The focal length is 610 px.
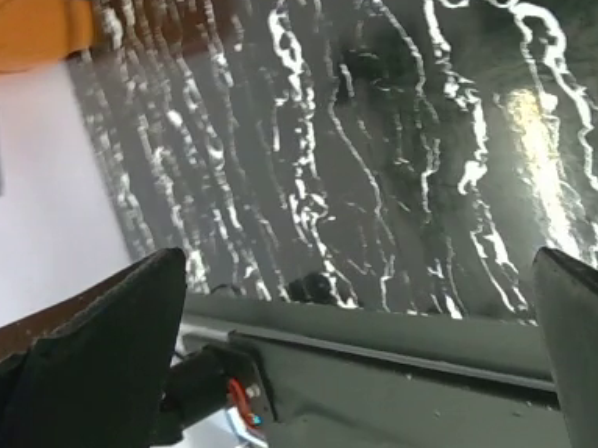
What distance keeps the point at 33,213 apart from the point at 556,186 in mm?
765

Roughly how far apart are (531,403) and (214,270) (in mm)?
371

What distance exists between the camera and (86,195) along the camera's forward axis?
2.900ft

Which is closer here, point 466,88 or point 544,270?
point 544,270

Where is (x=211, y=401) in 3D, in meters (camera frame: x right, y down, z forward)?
(-0.084, 0.173, 0.621)

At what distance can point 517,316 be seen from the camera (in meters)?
0.293

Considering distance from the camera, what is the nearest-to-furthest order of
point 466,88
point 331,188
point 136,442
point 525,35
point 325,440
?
point 136,442
point 525,35
point 466,88
point 331,188
point 325,440

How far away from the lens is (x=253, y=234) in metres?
0.515

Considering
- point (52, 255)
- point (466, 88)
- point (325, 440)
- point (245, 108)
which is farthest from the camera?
point (52, 255)

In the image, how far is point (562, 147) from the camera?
9.43 inches

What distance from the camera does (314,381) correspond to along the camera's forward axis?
0.503 meters

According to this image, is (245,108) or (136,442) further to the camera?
(245,108)

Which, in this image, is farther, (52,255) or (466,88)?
(52,255)

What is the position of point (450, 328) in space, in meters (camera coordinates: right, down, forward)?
(0.086, 0.059, 0.344)

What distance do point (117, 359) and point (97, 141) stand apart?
0.750 meters

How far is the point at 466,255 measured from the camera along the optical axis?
310 millimetres

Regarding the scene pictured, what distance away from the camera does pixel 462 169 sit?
0.955ft

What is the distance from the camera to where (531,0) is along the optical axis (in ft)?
0.751

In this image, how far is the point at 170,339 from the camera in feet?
0.480

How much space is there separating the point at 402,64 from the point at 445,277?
0.116 metres

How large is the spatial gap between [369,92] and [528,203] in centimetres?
11.3

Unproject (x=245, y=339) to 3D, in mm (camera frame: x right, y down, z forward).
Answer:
(-49, 109, 600)
